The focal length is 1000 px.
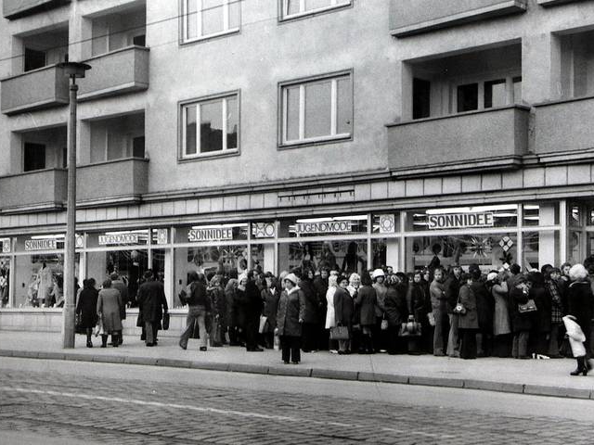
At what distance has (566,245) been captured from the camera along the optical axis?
20397mm

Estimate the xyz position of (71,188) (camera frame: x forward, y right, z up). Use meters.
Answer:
(23.55, -5.30, 0.80)

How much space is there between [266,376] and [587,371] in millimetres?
5446

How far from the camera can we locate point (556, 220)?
20.7m

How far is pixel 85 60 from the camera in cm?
3148

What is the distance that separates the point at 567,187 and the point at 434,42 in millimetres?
4856

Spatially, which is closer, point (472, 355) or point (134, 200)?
point (472, 355)

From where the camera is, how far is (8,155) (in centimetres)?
3461

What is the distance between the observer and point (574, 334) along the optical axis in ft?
51.2

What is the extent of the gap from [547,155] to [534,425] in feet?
34.5

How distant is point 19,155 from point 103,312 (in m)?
12.8

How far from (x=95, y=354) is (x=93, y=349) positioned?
126cm

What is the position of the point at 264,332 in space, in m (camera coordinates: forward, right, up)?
(22.57, -0.72, -2.48)

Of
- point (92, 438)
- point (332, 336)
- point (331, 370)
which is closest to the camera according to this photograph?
point (92, 438)

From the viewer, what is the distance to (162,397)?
13.8 metres

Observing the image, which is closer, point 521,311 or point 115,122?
point 521,311

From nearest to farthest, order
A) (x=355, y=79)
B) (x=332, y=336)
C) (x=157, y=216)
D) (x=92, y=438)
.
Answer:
(x=92, y=438) → (x=332, y=336) → (x=355, y=79) → (x=157, y=216)

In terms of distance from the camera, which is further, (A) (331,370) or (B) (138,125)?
(B) (138,125)

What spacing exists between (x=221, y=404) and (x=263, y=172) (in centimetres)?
1414

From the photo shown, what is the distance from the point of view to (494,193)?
21.6 meters

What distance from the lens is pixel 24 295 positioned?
34845 mm

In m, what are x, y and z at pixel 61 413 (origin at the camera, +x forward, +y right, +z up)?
(12.01, -2.82, -2.29)

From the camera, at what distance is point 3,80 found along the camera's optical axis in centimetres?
3426
